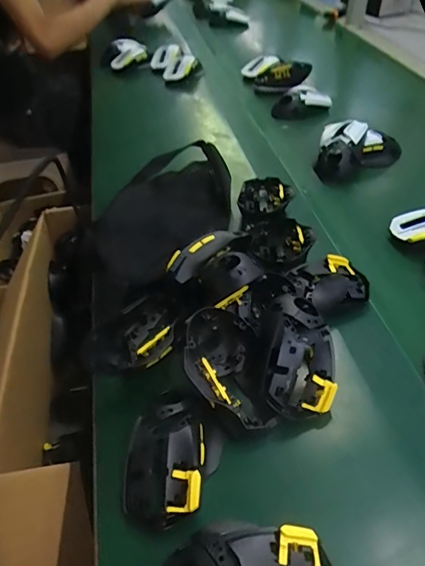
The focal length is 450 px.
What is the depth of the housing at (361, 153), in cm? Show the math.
Opposite edges: (318, 151), (401, 151)
Actual size ≈ 12.9 cm
Size in the image = 401 - 318 = 83 px
Distance from the camera = focal length · actual size / size in the image = 450 · 12.9 / 83 = 69.9 cm
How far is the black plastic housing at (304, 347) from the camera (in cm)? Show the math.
Opposite edges: (294, 295), (294, 416)
Actual size ≈ 10.9 cm
Size in the image = 416 - 295 = 121 px
Distance from the camera = focal length · actual size / size in the image = 450 · 10.9 / 121 = 40.5 cm
